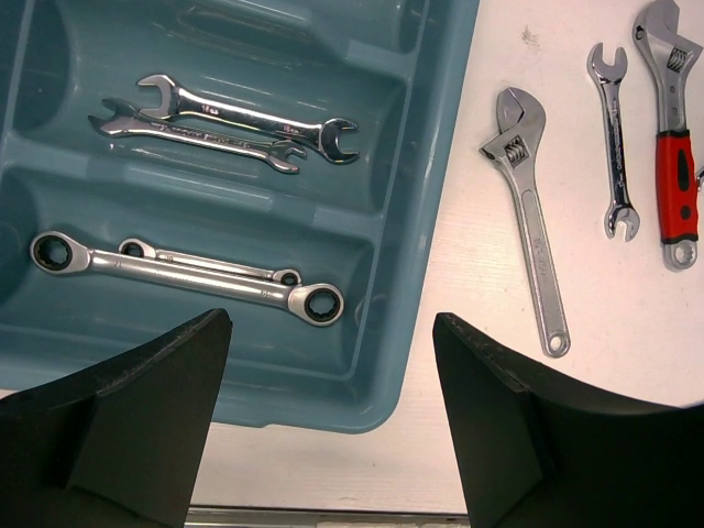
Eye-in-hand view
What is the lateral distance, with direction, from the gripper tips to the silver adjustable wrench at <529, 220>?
6.5 inches right

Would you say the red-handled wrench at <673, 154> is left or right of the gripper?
right

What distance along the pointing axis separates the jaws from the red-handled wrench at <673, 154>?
approx. 10.1 inches

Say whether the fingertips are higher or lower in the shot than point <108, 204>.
lower

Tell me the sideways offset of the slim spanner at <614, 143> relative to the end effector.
10.0 inches right

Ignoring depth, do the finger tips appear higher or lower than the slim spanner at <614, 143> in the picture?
lower

